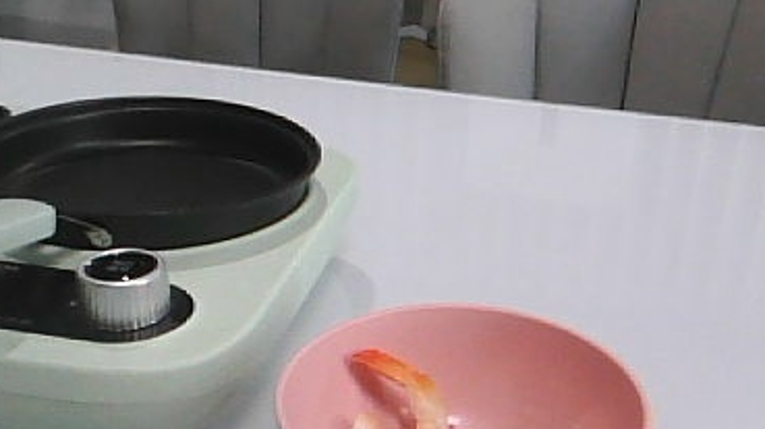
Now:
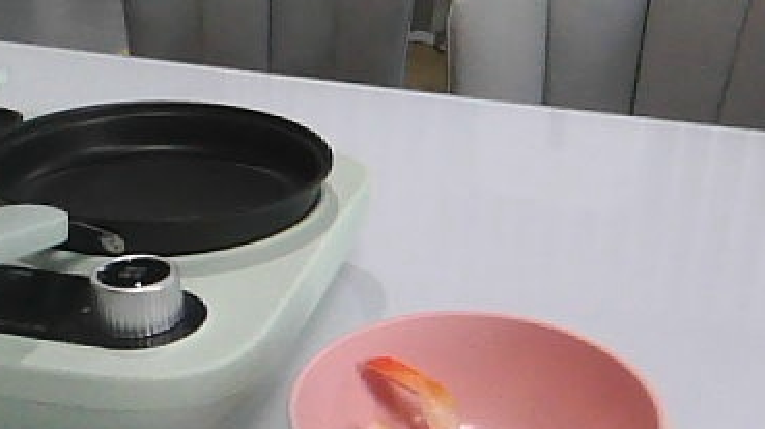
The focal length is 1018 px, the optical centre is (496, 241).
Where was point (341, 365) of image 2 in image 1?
[328, 358]
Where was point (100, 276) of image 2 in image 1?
[87, 270]
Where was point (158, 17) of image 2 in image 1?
[148, 14]
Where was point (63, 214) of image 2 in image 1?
[49, 208]
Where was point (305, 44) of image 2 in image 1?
[296, 40]
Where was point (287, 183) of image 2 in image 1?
[275, 177]
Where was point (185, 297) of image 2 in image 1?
[172, 291]
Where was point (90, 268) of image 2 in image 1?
[76, 262]
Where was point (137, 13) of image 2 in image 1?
[127, 10]
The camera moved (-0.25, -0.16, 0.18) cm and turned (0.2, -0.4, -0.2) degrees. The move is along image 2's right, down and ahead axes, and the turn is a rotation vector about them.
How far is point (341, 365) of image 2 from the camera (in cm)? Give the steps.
In image 1: (328, 358)
Lens distortion: small
Corrected for the turn = (328, 358) rotated by (-0.2, 0.4, 0.2) degrees = (335, 361)
Disparity in x = 335 - 341 = -6 px, too small to triangulate
Estimated depth ≈ 38.4 cm
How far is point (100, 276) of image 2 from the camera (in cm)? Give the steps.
In image 1: (87, 270)
Lens distortion: small
Corrected for the turn = (87, 270) rotated by (-0.2, 0.4, 0.2) degrees = (95, 272)
Disparity in x = 95 - 100 = -5 px, too small to triangulate
Estimated depth ≈ 38.1 cm
